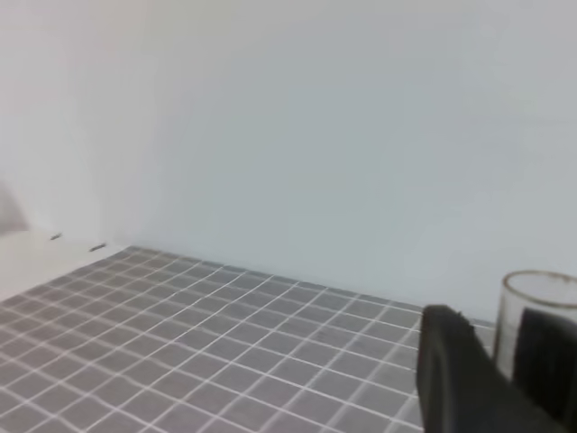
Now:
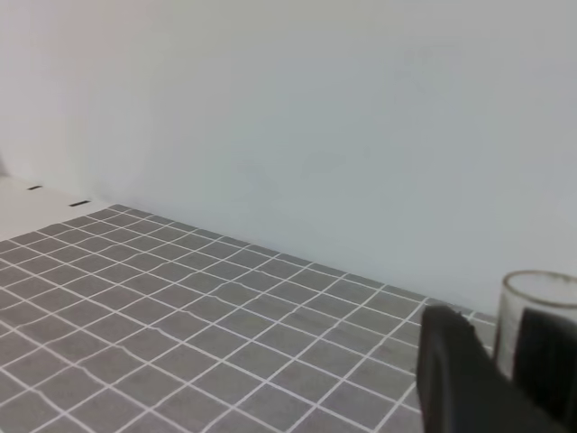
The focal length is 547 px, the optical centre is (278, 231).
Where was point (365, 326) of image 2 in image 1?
[343, 327]
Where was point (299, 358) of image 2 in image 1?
[291, 356]
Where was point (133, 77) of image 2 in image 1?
[140, 138]
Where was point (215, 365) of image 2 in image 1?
[226, 366]
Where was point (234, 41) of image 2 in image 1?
[222, 106]
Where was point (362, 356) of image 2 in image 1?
[340, 350]
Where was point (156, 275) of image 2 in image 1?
[171, 301]
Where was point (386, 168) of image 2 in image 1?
[351, 200]
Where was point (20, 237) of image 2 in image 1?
[53, 280]
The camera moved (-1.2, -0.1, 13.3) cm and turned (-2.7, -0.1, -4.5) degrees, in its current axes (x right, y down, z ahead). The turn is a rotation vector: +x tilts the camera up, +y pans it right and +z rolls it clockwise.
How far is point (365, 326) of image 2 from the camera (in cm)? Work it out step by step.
In image 1: (343, 327)
Lens distortion: small
Corrected for the turn = (343, 327) rotated by (2.7, 0.1, 4.5) degrees = (337, 305)
Shift in x = 337 - 365 = -28 px
Pixels from centre = 337 - 278 = 59 px
Depth = (focal length * move right - pixels from centre * move ahead) / shift = (547 * (-1.2) - 59 * 13.3) / (-28) = (-656.4 - 784.7) / (-28) = -1441.1 / (-28) = 51.5 cm
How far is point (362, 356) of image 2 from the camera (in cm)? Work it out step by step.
In image 1: (340, 350)
Lens distortion: small
Corrected for the turn = (340, 350) rotated by (2.7, 0.1, 4.5) degrees = (332, 328)
Shift in x = 332 - 362 = -30 px
Pixels from centre = 332 - 278 = 54 px
Depth = (focal length * move right - pixels from centre * move ahead) / shift = (547 * (-1.2) - 54 * 13.3) / (-30) = (-656.4 - 718.2) / (-30) = -1374.6 / (-30) = 45.8 cm
